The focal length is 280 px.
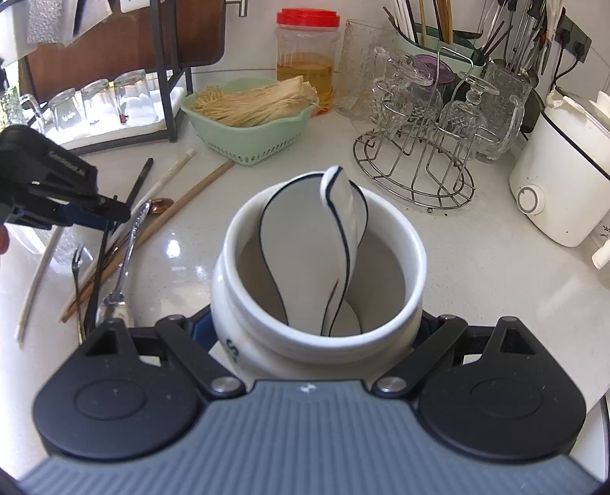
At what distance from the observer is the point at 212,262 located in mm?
230

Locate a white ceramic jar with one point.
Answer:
(267, 335)

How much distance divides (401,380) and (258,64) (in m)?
0.52

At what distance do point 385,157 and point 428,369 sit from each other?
0.33 metres

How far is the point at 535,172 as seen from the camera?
0.28m

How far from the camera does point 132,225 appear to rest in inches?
9.21

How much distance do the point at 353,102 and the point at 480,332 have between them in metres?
0.42

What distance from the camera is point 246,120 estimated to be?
0.930 ft

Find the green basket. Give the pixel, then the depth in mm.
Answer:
(252, 149), 284 mm

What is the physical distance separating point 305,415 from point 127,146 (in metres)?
0.42

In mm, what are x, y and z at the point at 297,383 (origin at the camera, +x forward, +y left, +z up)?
(56, 3, -32)

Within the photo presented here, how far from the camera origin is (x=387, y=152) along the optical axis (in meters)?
0.36

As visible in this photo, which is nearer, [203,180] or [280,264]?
[280,264]

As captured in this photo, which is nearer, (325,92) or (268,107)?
(268,107)

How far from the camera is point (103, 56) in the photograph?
286 mm

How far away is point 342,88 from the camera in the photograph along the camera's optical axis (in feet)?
1.35

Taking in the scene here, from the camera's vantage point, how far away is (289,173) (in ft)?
1.04

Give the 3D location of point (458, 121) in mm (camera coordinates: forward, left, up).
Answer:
(312, -197, 152)
